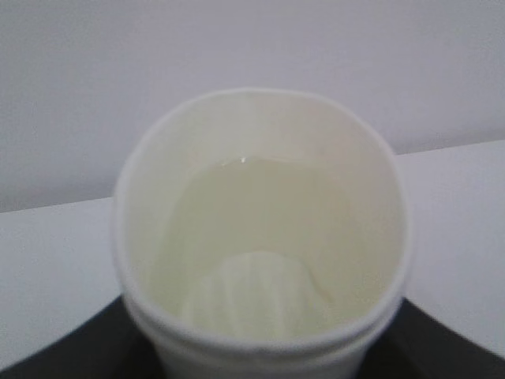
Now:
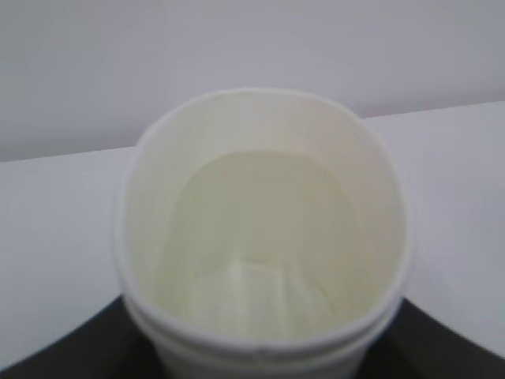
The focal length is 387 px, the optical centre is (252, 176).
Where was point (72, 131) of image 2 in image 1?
[46, 184]
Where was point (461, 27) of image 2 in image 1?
[413, 85]
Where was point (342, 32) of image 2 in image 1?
[305, 92]
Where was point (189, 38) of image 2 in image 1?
[162, 98]
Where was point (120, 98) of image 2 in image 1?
[94, 152]
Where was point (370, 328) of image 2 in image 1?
on the gripper
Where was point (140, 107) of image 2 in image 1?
[113, 160]
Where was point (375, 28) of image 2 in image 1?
[335, 88]
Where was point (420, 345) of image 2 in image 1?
on the gripper
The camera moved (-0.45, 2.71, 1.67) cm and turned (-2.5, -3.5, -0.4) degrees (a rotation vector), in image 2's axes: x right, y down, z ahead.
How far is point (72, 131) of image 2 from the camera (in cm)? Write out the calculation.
In image 1: (46, 184)
Lens distortion: small
Without the rotation = (46, 184) rotated by (2.5, 3.5, 0.4) degrees = (75, 166)
Shift in y = 166 - 131 = 35 px
Pixels from centre = 166 - 176 = -10 px
Depth = (focal length * move down - pixels from centre * move ahead) / shift = (387 * 2.71 - (-10) * 1.67) / 35 = (1048.77 - (-16.7)) / 35 = 1065.47 / 35 = 30.4 cm
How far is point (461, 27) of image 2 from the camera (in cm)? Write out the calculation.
In image 1: (413, 85)
Lens distortion: small
Without the rotation = (413, 85) rotated by (2.5, 3.5, 0.4) degrees = (444, 65)
Shift in y = 65 - 27 = 38 px
Pixels from centre = 65 - 176 = -111 px
Depth = (focal length * move down - pixels from centre * move ahead) / shift = (387 * 2.71 - (-111) * 1.67) / 38 = (1048.77 - (-185.37)) / 38 = 1234.14 / 38 = 32.5 cm
